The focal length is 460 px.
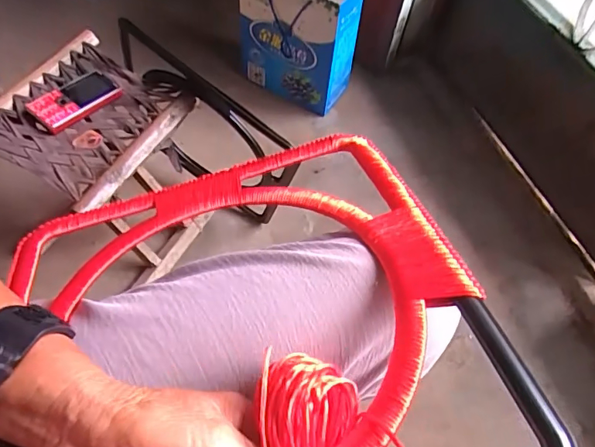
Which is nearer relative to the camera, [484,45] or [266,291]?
[266,291]

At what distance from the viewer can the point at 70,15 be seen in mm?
1376

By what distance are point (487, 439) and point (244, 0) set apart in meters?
0.957

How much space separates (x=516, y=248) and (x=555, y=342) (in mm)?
192

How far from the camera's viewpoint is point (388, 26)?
3.595 ft

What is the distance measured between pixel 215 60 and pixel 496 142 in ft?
2.370

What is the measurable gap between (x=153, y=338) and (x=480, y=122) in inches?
38.67

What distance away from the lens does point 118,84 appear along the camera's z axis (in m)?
0.728

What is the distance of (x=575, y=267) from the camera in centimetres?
90.8

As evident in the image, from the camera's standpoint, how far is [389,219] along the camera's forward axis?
347mm

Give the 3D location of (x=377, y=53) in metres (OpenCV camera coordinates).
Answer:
(0.191, -0.408, 1.145)

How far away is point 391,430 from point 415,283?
0.095m

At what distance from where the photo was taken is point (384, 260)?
32.4cm

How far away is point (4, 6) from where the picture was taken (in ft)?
4.386

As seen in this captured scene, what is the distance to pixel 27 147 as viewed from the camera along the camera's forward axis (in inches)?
24.25

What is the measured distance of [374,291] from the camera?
0.318 metres

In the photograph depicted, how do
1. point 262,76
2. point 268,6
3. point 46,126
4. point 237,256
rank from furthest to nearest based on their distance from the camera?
point 262,76 > point 268,6 > point 46,126 > point 237,256

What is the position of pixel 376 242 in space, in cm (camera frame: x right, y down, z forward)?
(5.7, 1.5, 33.7)

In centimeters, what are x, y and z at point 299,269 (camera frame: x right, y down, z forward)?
(0.1, 3.3, 32.9)

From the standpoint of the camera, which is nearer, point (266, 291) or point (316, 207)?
point (266, 291)

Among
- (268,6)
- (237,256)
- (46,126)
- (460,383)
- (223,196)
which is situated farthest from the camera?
(268,6)

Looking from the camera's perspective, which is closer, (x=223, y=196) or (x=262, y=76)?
(x=223, y=196)

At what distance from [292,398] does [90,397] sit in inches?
4.17
